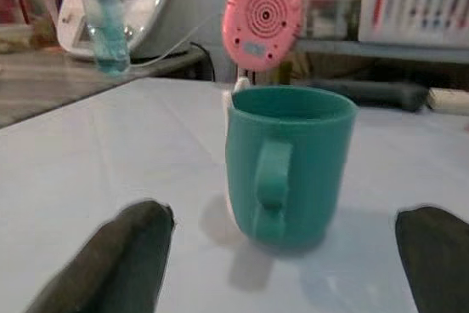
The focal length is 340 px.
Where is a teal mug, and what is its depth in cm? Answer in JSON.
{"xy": [289, 132], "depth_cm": 17.8}
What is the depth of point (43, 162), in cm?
35.9
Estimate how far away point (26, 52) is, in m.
0.954
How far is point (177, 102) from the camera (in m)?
0.573
